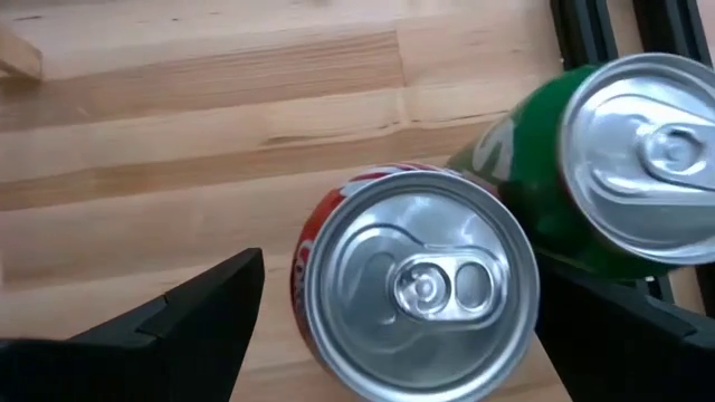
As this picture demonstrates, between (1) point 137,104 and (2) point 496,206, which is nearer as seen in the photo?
(2) point 496,206

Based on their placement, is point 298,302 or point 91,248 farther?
point 91,248

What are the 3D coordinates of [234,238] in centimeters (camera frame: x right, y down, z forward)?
(-7.3, 2.1, 20.2)

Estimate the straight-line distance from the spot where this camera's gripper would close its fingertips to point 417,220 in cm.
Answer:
2.7

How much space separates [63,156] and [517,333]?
0.795 ft

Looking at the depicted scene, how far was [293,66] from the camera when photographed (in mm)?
214

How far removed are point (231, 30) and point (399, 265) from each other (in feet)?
0.639

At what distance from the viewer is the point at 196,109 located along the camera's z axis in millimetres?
208

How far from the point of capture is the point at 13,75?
197 mm

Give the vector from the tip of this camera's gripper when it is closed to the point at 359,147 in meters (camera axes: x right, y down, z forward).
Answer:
(-0.014, -0.049, 0.102)

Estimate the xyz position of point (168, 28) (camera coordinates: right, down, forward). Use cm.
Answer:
(-11.6, -10.1, 21.2)

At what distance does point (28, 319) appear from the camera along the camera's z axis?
0.629ft

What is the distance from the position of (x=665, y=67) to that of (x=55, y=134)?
27.4 centimetres

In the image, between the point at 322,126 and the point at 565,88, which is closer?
the point at 565,88

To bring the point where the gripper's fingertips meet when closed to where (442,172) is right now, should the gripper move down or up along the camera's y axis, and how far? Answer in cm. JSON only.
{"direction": "up", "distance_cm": 2.5}

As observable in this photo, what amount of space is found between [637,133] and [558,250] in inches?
1.38

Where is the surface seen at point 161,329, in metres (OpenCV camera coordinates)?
(-0.034, 0.022, 0.060)

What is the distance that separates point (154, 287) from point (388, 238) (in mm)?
169

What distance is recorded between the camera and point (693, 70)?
92 mm

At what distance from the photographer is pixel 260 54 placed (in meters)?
0.213

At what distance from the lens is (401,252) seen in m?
0.084

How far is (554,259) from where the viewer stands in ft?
0.316

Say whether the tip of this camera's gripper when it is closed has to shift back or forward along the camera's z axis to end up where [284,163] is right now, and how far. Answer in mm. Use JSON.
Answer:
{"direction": "forward", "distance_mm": 98}

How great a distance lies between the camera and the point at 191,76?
0.688ft

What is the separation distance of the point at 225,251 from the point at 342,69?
0.125 meters
